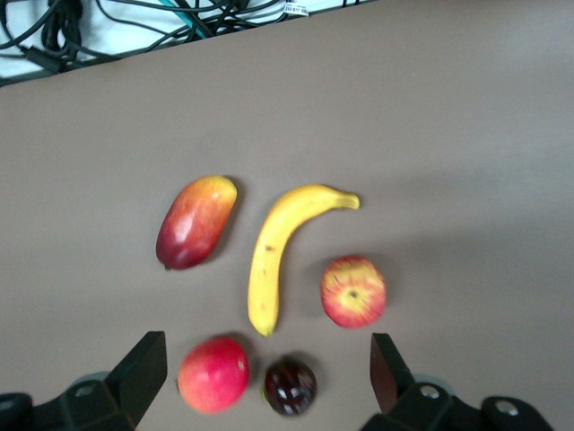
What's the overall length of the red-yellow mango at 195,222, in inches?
Approximately 4.6 inches.
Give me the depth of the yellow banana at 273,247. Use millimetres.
It's 378 millimetres away.
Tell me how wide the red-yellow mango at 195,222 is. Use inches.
Approximately 2.4 inches.
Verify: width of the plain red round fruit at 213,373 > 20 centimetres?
nope
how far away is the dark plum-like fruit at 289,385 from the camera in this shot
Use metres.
The depth is 0.371 metres.
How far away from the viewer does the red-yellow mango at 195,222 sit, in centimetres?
The camera is 37.1 centimetres from the red-yellow mango at 195,222.
